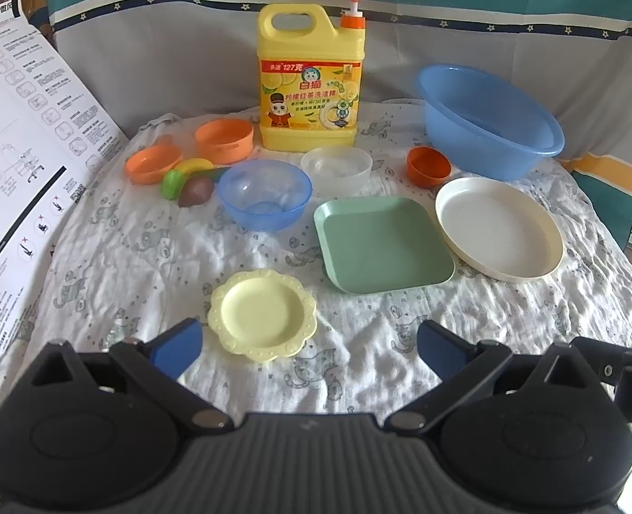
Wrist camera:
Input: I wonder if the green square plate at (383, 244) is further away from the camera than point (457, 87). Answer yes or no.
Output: No
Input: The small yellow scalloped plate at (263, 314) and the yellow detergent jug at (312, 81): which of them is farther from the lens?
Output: I'd go with the yellow detergent jug.
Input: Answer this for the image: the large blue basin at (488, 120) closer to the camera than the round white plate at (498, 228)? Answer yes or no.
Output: No
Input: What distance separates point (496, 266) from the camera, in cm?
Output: Looks like 35.9 cm.
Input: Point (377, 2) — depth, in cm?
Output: About 45.8 cm from the camera.
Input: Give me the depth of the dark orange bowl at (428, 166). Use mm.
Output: Somewhere near 463 mm.
